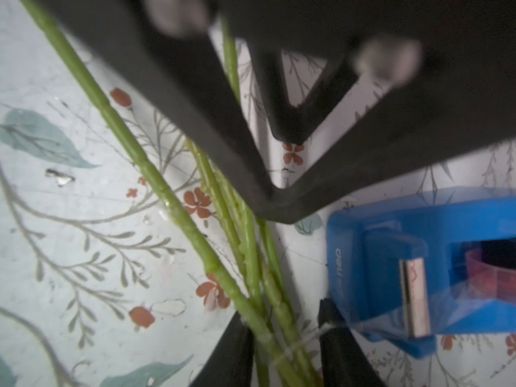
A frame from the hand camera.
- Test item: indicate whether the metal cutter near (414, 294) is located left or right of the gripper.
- right
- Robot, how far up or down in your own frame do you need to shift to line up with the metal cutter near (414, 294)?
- 25 millimetres up
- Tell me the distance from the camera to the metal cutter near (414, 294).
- 74 millimetres
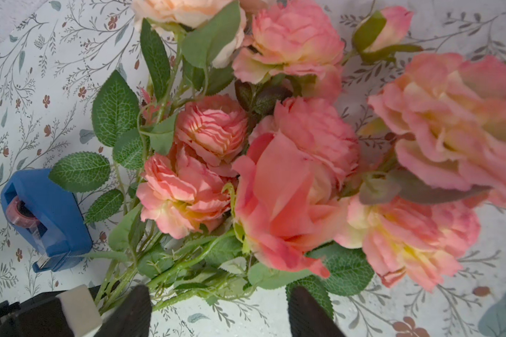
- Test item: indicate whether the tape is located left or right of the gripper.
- left
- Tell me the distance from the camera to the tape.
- 272 millimetres
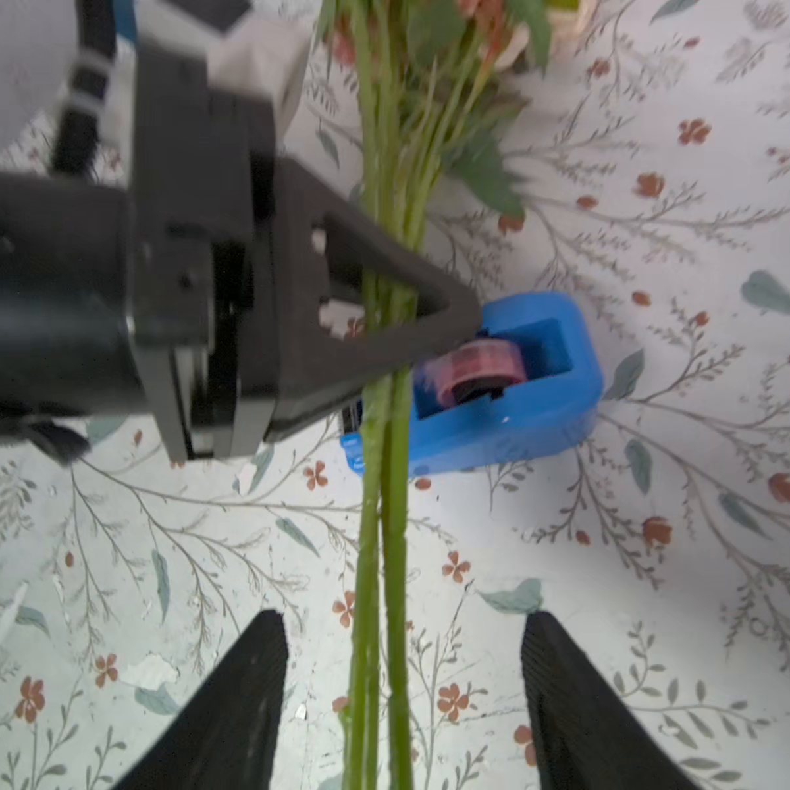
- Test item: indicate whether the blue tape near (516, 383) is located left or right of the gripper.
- right
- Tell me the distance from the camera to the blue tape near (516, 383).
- 176 millimetres
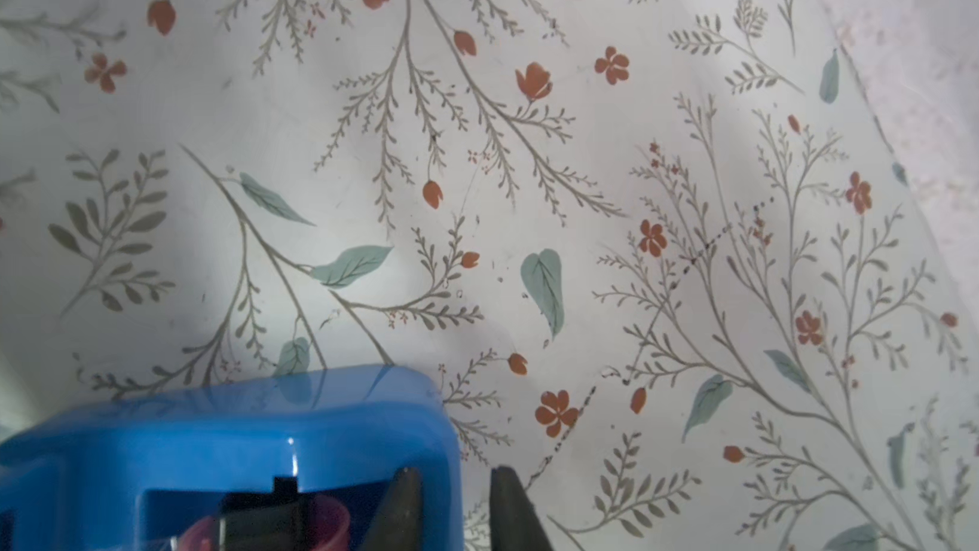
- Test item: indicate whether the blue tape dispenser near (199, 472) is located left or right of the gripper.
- left
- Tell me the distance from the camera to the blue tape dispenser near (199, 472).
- 94 millimetres
